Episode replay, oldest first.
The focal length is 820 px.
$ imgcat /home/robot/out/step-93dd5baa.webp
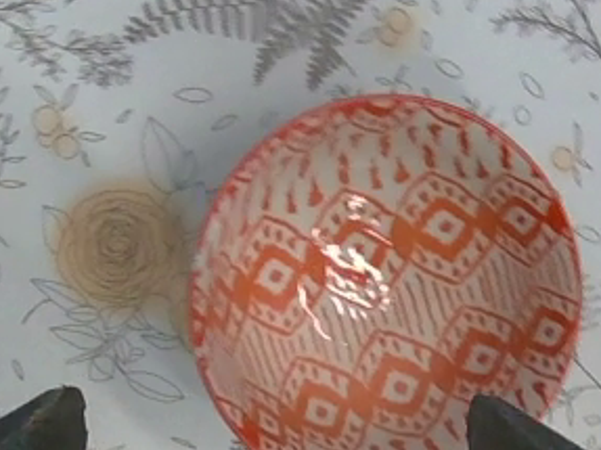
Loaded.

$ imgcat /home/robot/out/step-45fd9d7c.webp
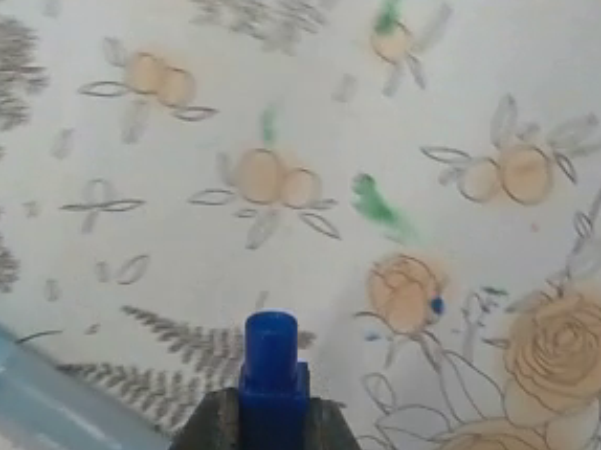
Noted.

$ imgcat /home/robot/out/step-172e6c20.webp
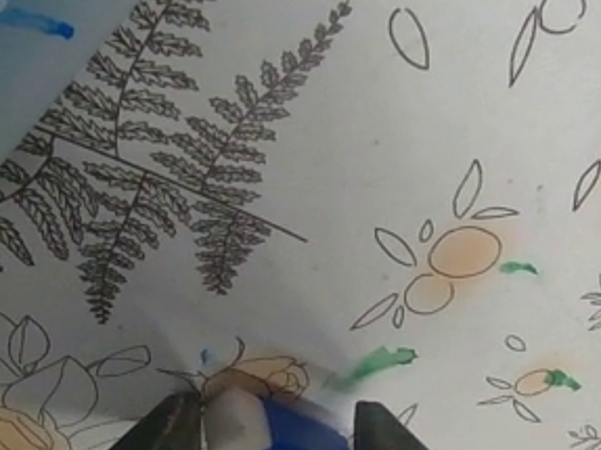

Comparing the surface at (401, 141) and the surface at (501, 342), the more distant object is the surface at (501, 342).
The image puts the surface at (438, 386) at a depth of 6.2 in.
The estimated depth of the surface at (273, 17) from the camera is 4.1 in.
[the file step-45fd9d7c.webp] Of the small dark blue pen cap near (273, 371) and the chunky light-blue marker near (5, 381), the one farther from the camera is the chunky light-blue marker.
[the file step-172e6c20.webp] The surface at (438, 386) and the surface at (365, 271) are 1.4 in apart.
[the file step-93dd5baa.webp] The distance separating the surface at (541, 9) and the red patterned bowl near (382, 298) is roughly 4.8 in.
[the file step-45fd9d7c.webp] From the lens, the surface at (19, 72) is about 8.1 in away.
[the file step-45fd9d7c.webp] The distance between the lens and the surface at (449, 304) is 7.7 in.
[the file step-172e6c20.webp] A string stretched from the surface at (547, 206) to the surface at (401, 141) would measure 1.2 in.
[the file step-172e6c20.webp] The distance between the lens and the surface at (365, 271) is 5.3 in.
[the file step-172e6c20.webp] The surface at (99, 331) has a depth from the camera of 5.1 in.
